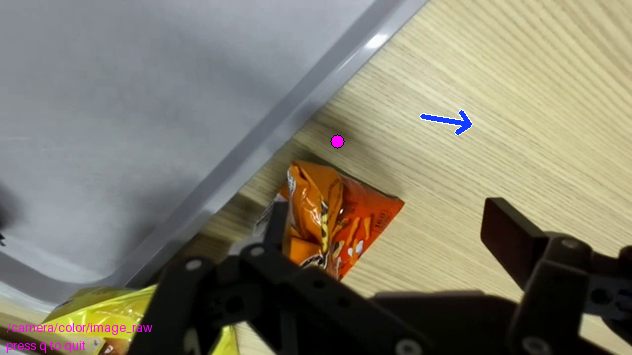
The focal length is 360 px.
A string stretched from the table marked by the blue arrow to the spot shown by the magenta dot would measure 9.9 cm.
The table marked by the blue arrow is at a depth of 26.8 cm.
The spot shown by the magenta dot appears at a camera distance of 26.2 cm.
